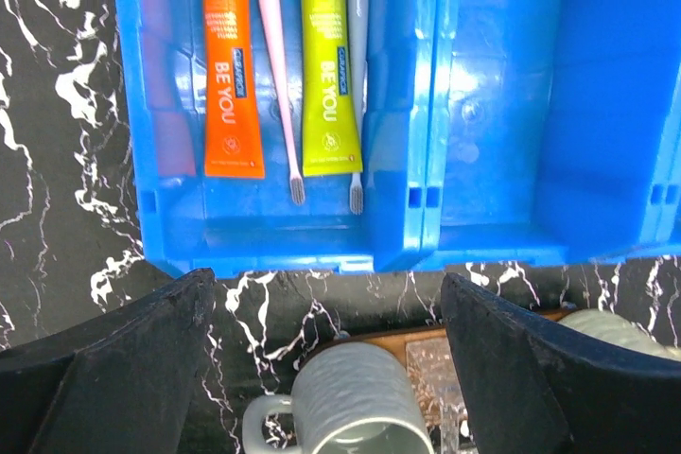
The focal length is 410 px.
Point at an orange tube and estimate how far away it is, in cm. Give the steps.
Pixel: (235, 158)
Edge pixels: (207, 89), (253, 89)
Apparent size = 253 - 207 = 46 px
True size: about 3.2 cm
Depth = focal length * true size / apparent size = 410 * 3.2 / 46 = 28.5 cm
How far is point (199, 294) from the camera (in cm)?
13.1
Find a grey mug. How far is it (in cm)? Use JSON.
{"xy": [352, 406], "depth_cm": 27.1}
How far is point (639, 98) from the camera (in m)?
0.25
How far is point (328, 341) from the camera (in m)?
0.34
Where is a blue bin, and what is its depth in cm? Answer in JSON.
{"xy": [568, 85], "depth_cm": 31.0}
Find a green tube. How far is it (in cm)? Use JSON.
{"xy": [332, 148], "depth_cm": 30.7}
